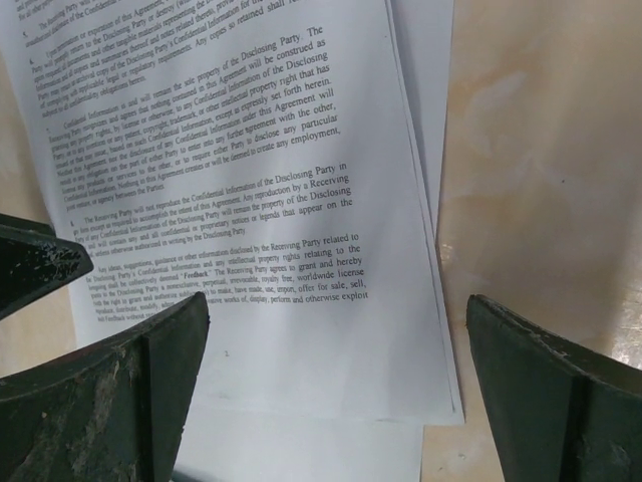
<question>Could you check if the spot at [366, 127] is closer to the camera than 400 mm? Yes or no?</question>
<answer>Yes.</answer>
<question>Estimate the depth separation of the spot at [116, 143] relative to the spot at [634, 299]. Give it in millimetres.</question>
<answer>87</answer>
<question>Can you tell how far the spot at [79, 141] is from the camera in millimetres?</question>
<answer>222</answer>
